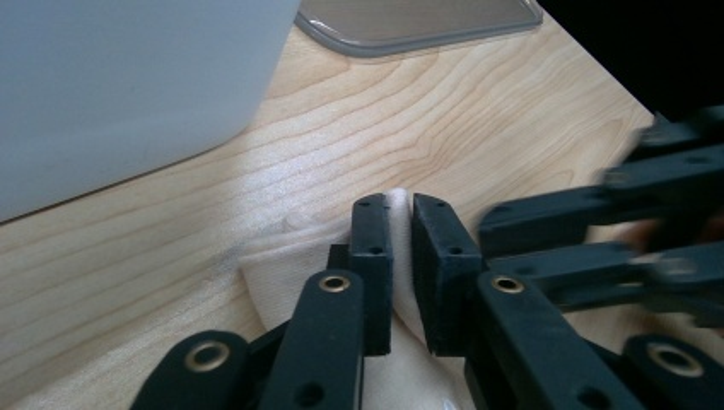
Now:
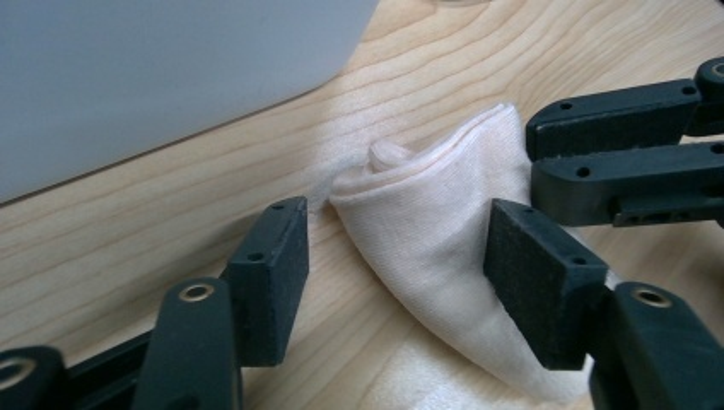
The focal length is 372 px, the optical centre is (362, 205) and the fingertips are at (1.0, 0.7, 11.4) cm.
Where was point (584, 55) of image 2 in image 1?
[490, 109]
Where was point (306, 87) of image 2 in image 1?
[206, 146]
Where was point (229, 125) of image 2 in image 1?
[116, 187]
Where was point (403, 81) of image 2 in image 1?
[313, 136]
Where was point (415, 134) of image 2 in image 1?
[323, 190]
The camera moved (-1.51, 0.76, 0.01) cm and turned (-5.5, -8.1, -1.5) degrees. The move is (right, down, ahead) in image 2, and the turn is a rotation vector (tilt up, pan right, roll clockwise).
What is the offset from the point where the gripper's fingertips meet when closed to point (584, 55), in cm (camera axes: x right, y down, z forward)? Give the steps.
Match in image 1: (490, 109)
Lens distortion: small, but there's too little parallax to triangulate reliably
Depth ~ 21.9 cm
Right of the camera = (x - centre x) * depth / focal length = (584 - 362) * 21.9 / 372 = 13.1 cm
Down from the camera = (y - centre y) * depth / focal length = (55 - 205) * 21.9 / 372 = -8.8 cm
From the fingertips = (right, down, depth) - fingertips = (13.1, -8.8, 21.9) - (1.0, 0.7, 11.4) = (12.1, -9.5, 10.5) cm
Between the fingers? no
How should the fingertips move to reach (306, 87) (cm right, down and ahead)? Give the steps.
Match in image 1: (206, 146)
Lens distortion: small
With the camera's turn undone = (206, 146) rotated by (5.5, 8.1, 1.5) degrees = (264, 109)
Parallax in x = 264 - 306 = -42 px
Pixels from centre = 264 - 362 = -98 px
Depth = (focal length * move right - pixels from centre * move ahead) / parallax = (372 * (-1.51) - (-98) * 0.01) / (-42) = (-561.72 - (-0.98)) / (-42) = -560.74 / (-42) = 13.4 cm
Right of the camera = (x - centre x) * depth / focal length = (306 - 362) * 13.4 / 372 = -2.0 cm
Down from the camera = (y - centre y) * depth / focal length = (87 - 205) * 13.4 / 372 = -4.3 cm
From the fingertips = (right, down, depth) - fingertips = (-2.0, -4.3, 13.4) - (1.0, 0.7, 11.4) = (-3.0, -5.0, 2.0) cm
Between the fingers? no
